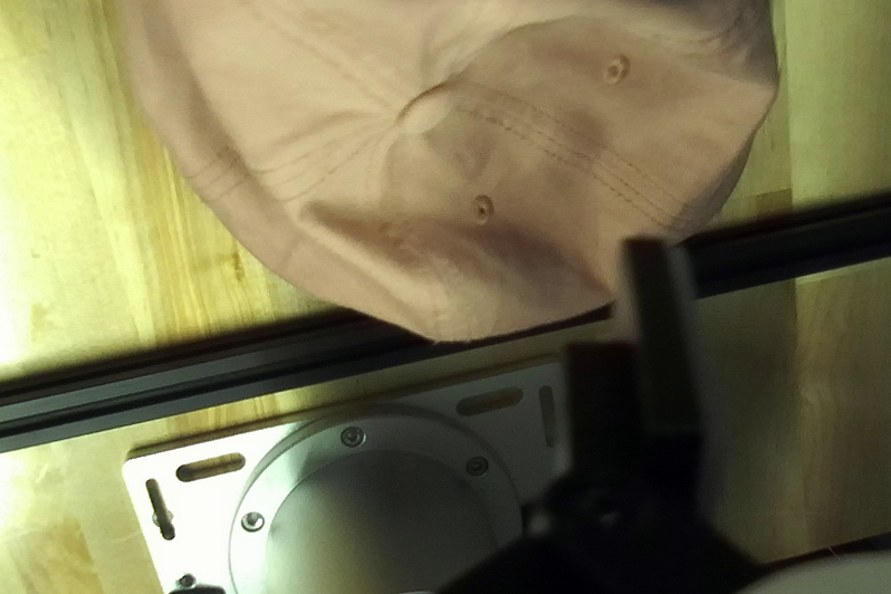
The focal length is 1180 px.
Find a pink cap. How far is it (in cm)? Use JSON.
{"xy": [444, 47], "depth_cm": 28.1}
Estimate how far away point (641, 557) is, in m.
0.097
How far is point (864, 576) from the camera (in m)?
0.075
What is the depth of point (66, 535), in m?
0.497
